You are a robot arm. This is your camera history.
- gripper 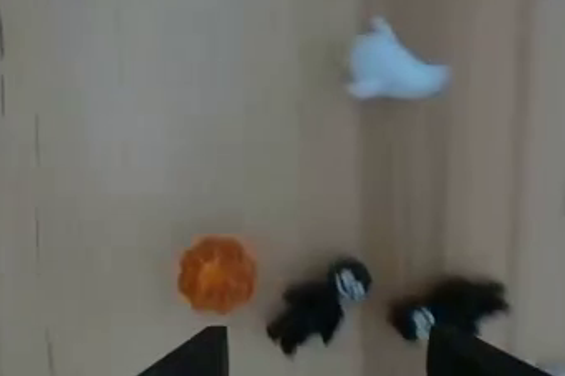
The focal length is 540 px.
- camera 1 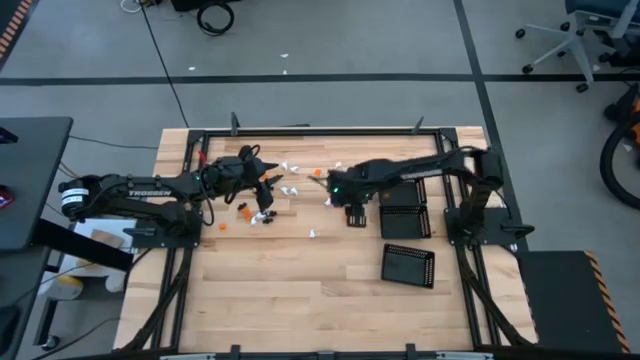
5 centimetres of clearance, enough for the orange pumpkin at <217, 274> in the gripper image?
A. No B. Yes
B. Yes
